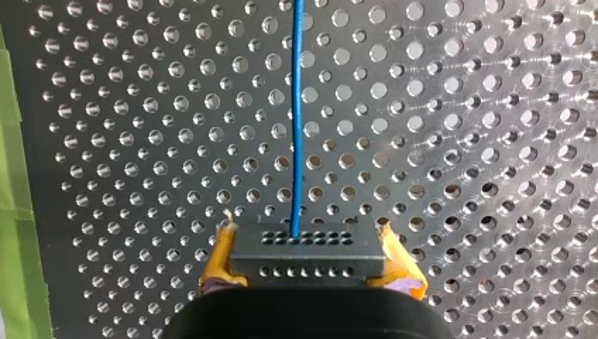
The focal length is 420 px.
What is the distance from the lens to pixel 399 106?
0.246m

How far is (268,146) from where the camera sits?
0.863 feet

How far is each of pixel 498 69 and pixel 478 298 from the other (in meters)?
0.136

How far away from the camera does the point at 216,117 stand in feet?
0.857

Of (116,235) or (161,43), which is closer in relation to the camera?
(161,43)

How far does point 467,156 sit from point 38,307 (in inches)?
12.58

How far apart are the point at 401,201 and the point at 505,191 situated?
0.058 metres

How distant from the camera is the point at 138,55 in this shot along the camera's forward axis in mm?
259

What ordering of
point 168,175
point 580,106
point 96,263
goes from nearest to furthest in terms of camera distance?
point 580,106
point 168,175
point 96,263

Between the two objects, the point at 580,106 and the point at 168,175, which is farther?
the point at 168,175

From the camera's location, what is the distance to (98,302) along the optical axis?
0.308 m

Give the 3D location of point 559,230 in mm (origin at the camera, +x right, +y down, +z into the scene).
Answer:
(149, 28, 245)

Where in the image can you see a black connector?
(306,250)

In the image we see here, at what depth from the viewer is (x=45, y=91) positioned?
0.275 metres

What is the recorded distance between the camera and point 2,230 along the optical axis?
0.307m

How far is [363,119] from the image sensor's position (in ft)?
0.811

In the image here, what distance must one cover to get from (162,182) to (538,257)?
23.5 cm

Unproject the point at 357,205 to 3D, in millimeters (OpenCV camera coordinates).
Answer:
(35, 15, 260)
